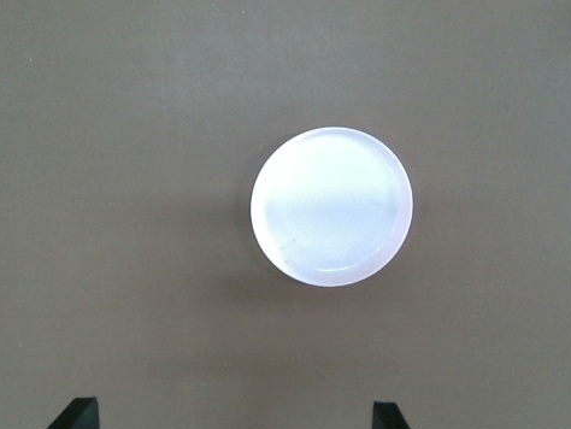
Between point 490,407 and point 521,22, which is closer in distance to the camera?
point 521,22

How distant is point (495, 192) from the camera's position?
1.820 feet

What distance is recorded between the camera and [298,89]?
1.735 feet

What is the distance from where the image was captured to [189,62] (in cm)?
52.1

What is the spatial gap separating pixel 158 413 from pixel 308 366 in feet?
0.692

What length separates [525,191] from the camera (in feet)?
1.822

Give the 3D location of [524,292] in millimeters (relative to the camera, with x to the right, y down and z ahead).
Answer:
(295, 96, 578)

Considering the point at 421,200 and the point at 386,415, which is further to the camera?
the point at 421,200

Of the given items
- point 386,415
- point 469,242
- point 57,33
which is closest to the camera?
point 386,415

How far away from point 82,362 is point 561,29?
2.255 feet

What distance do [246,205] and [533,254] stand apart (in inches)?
13.85

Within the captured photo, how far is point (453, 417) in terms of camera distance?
606 mm

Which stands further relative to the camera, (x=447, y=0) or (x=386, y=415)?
(x=447, y=0)

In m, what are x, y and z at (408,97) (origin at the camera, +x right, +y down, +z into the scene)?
(0.138, -0.131, 0.533)

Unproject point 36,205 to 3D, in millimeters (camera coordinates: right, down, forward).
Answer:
(-297, -11, 546)

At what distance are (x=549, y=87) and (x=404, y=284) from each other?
27.5cm

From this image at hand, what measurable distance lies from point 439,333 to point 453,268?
0.283 ft

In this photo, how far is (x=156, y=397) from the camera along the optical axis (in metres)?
0.594

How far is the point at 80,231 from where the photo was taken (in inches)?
21.78

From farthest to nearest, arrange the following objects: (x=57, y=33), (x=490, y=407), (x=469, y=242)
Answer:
(x=490, y=407) > (x=469, y=242) > (x=57, y=33)

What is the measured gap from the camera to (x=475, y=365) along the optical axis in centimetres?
59.4

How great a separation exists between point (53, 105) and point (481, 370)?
0.613 metres

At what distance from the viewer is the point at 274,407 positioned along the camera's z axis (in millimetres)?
600
